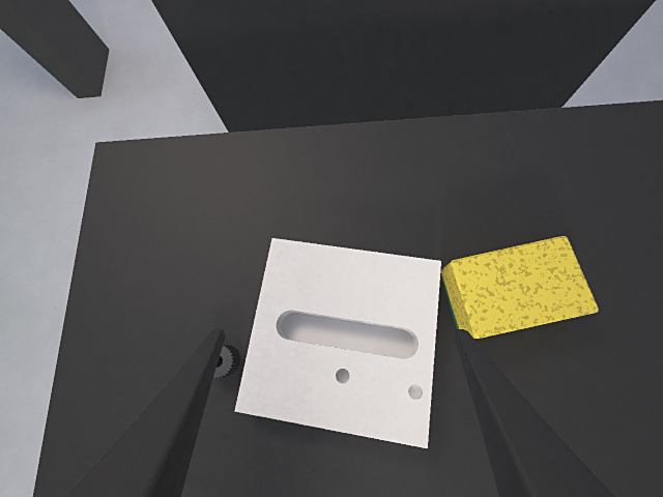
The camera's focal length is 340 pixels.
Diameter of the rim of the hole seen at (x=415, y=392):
1.1 centimetres
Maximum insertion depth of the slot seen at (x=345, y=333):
2.0 centimetres
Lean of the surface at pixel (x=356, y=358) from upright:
90 deg
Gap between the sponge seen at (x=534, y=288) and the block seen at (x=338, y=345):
0.5 centimetres
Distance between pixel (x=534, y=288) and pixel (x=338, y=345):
15.9 centimetres
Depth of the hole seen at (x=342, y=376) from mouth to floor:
0.9 centimetres
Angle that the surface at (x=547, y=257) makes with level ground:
0 deg
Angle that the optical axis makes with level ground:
74 deg
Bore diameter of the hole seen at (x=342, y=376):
1.1 centimetres
